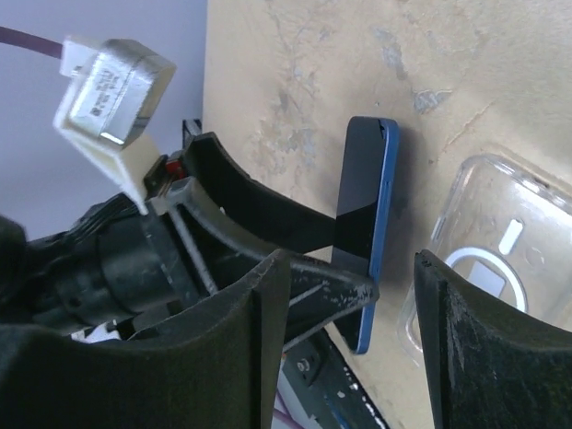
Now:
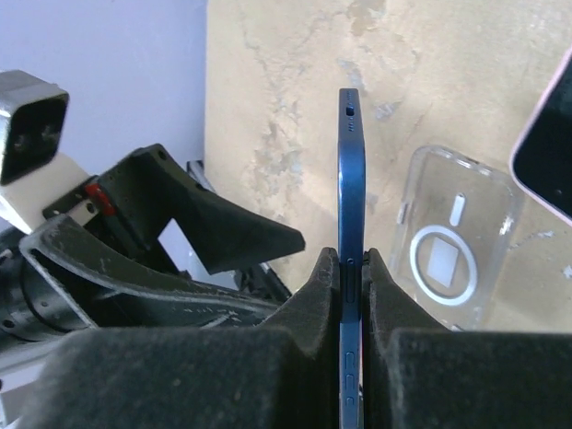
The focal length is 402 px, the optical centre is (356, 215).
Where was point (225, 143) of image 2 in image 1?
[226, 106]
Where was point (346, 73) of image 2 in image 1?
[382, 46]
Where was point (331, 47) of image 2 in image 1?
[364, 11]
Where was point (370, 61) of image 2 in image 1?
[415, 35]
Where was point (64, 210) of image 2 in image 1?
moved
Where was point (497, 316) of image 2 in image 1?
hidden
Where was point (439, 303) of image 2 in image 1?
hidden
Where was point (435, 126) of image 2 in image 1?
[494, 131]
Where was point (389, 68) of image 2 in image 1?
[440, 48]
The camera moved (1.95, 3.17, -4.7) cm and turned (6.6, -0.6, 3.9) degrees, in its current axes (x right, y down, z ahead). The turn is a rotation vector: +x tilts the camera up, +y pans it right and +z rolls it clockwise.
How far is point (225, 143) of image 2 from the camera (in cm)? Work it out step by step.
Match in image 1: (226, 106)
Lens distortion: small
With the camera's turn undone = (226, 106) rotated by (-6.6, 0.6, -3.9) degrees = (228, 163)
Disparity in y = 163 − 143 = 20 px
Pixels from centre = 163 − 215 = -52 px
Depth = (focal length × move down − pixels from centre × move ahead) / disparity = (402 × 3.17 − (-52) × (-4.7)) / 20 = (1274.34 − 244.4) / 20 = 1029.94 / 20 = 51.5 cm
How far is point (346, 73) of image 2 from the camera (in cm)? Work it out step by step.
Match in image 1: (382, 46)
Lens distortion: small
With the camera's turn undone = (382, 46) rotated by (-6.6, 0.6, -3.9) degrees = (376, 97)
Disparity in x = 376 − 346 = 30 px
Pixels from centre = 376 − 356 = 20 px
Depth = (focal length × move right − pixels from centre × move ahead) / disparity = (402 × 1.95 − 20 × (-4.7)) / 30 = (783.9 − (-94)) / 30 = 877.9 / 30 = 29.3 cm
